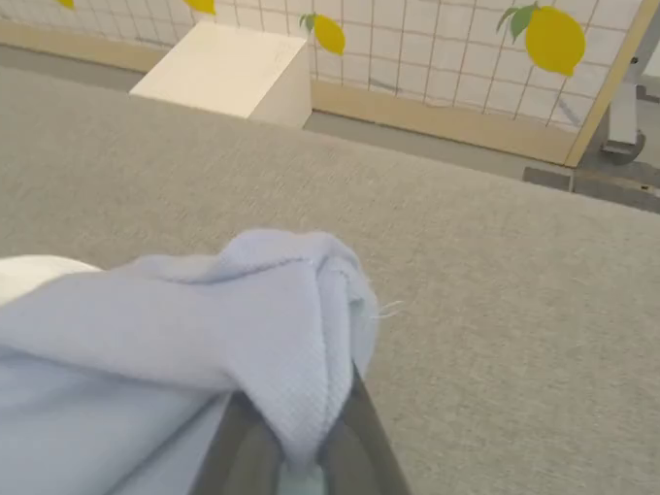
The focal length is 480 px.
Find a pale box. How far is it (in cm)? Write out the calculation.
Pixel: (228, 75)
Edge pixels: (164, 56), (311, 83)
Size in pixels = √((311 − 164)² + (83 − 56)²) = 149 px
True size ≈ 26.0 cm
Depth = focal length × true size / size in pixels = 480 × 26.0 / 149 = 83.8 cm
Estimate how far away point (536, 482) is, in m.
0.198
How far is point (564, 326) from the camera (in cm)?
24.0
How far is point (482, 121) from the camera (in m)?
0.793
